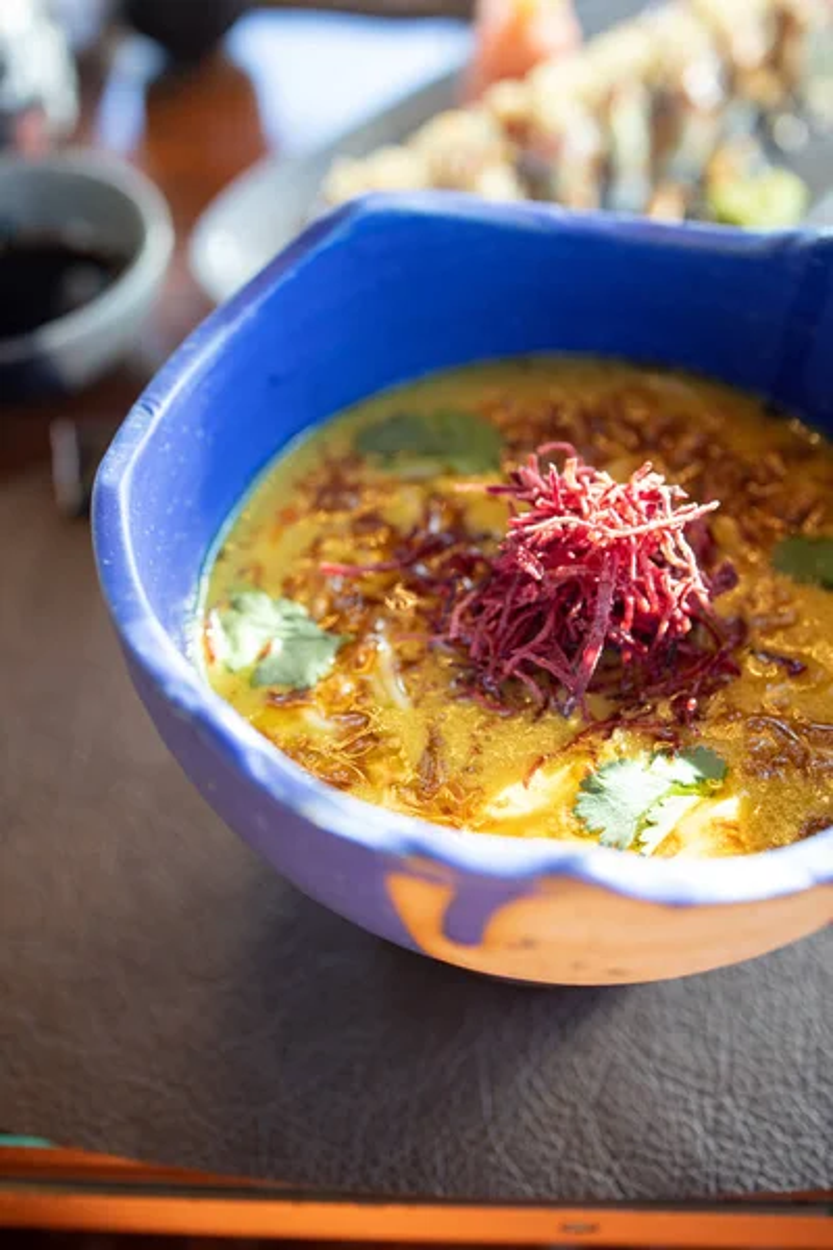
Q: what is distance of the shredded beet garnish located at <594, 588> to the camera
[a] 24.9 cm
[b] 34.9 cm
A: b
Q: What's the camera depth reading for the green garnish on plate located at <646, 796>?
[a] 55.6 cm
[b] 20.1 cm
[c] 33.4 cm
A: c
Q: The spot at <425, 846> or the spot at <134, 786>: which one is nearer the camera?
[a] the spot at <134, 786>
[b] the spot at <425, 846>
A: b
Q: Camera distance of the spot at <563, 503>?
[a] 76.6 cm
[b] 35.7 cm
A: b
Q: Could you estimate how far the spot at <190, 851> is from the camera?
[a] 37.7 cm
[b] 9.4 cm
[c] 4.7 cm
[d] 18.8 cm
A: a
